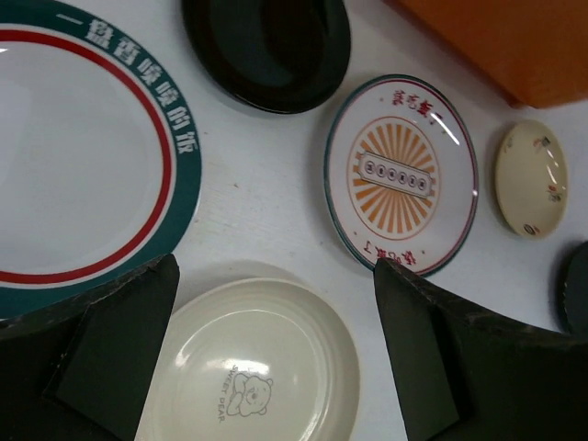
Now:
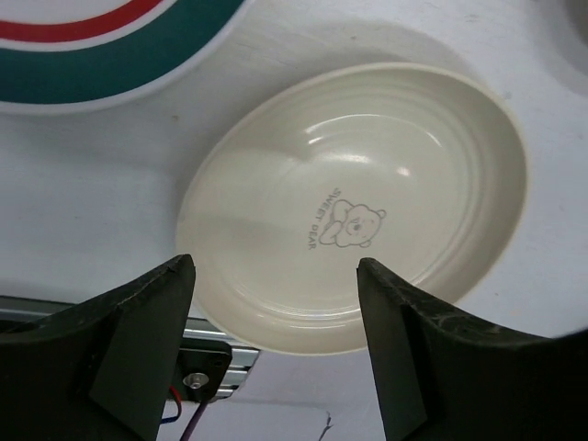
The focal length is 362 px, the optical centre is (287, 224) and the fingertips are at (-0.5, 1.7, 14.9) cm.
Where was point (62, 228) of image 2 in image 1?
out of view
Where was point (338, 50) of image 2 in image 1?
[222, 275]
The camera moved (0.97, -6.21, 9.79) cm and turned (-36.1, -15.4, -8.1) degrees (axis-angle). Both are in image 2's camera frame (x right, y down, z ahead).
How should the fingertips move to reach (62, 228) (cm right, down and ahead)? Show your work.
Same point in image 1: out of view, so can't triangulate
Depth by eye ≈ 19.5 cm
Right of the camera ≈ -12.3 cm
Down from the camera ≈ 0.2 cm
From the fingertips = (right, down, depth) − fingertips = (-12.3, 0.2, 19.5) − (-0.5, 1.7, 14.9) = (-11.8, -1.5, 4.6) cm
Between the fingers? no
